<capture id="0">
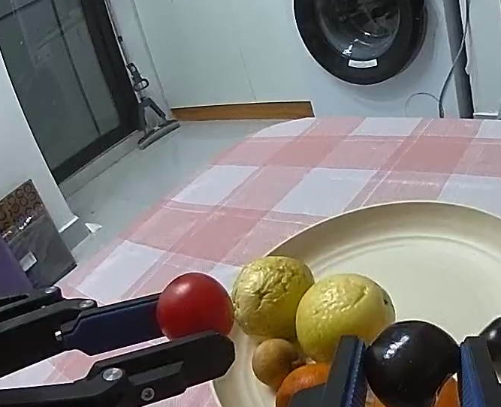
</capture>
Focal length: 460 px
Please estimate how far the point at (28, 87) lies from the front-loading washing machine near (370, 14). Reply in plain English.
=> Going straight from the point at (28, 87) to the front-loading washing machine near (370, 14) covers 1.71 m.
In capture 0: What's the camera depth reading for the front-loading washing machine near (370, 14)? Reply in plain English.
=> In camera coordinates, the front-loading washing machine near (370, 14) has a depth of 1.48 m.
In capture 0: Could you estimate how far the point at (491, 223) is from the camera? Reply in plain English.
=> Looking through the camera, the point at (491, 223) is about 0.25 m away.
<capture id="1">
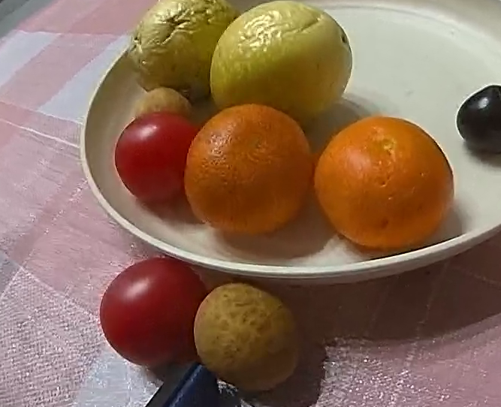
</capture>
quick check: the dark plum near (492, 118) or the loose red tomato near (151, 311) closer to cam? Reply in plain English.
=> Of the dark plum near (492, 118) and the loose red tomato near (151, 311), the shallower in depth is the loose red tomato.
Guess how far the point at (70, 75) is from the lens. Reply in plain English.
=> By my estimate, the point at (70, 75) is 0.27 m from the camera.
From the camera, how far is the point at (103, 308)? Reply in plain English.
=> Seen from the camera, the point at (103, 308) lies at a depth of 0.13 m.
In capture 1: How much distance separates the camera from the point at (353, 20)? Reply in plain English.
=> The range from the camera to the point at (353, 20) is 0.22 m.
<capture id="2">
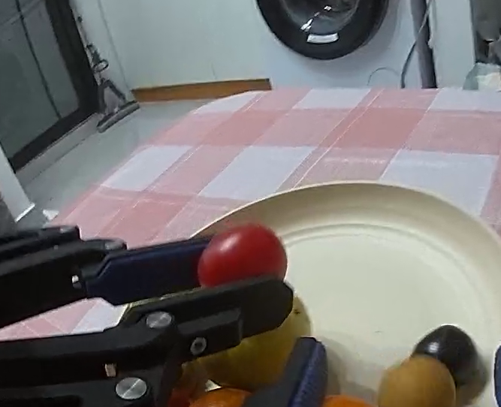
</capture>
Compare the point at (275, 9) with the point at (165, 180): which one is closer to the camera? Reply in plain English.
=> Looking at the point at (275, 9) and the point at (165, 180), what sits nearer the lens is the point at (165, 180).
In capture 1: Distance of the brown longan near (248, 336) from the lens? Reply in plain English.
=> The distance between the camera and the brown longan near (248, 336) comes out to 0.11 m.
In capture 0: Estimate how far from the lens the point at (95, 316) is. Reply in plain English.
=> The distance from the camera to the point at (95, 316) is 0.18 m.
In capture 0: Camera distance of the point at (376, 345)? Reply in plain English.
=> Looking through the camera, the point at (376, 345) is about 0.11 m away.
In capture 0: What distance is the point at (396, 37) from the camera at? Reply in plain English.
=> From the lens, the point at (396, 37) is about 1.26 m away.
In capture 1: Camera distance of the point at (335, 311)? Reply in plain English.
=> The point at (335, 311) is at a depth of 0.13 m.
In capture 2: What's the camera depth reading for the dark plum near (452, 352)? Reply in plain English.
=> From where the picture was taken, the dark plum near (452, 352) is about 0.15 m away.
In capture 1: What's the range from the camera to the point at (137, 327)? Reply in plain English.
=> The point at (137, 327) has a depth from the camera of 0.12 m.
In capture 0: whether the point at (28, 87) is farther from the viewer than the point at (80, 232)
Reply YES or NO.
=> YES
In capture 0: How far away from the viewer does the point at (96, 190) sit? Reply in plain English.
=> The image puts the point at (96, 190) at a depth of 2.24 m.
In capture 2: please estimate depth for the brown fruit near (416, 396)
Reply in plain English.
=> The camera sees the brown fruit near (416, 396) at a depth of 0.13 m.
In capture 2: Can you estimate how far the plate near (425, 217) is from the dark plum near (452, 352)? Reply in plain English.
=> Straight-line distance, the dark plum near (452, 352) to the plate near (425, 217): 0.09 m.
